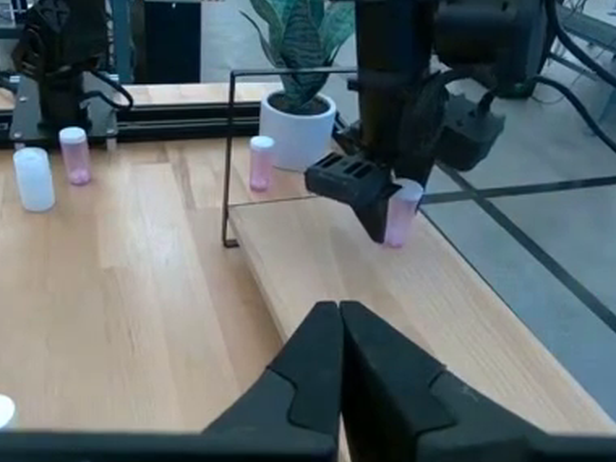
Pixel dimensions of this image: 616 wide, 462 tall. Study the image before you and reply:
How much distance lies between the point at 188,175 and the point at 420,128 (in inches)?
13.28

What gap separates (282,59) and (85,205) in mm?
285

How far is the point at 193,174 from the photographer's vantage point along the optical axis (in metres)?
0.65

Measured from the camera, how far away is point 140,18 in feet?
8.93

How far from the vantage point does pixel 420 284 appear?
1.519ft

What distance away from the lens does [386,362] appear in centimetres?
7.9

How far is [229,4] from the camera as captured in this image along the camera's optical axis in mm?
3848

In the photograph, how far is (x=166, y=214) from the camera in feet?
1.89

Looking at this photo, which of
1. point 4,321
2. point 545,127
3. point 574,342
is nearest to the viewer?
point 4,321

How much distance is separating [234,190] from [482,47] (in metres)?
0.36

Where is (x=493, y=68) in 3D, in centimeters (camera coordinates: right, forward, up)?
(12.3, 35.6, 10.8)

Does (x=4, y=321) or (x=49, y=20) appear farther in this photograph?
(x=49, y=20)

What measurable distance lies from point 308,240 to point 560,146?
9.997 ft

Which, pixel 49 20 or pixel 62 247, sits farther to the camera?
pixel 49 20

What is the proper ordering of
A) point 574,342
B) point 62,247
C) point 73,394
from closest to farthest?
1. point 73,394
2. point 62,247
3. point 574,342

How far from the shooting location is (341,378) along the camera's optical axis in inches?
3.03

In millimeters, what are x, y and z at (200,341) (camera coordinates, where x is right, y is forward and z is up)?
(-91, 435, -93)

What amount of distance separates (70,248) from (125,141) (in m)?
0.23

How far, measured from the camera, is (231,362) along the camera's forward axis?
42.0 cm

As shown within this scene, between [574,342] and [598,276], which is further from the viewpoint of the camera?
[598,276]

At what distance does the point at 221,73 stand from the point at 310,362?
3057 mm

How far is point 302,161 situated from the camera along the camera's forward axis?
2.253 feet

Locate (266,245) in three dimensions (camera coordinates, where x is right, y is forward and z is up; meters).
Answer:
(-0.039, 0.480, -0.013)
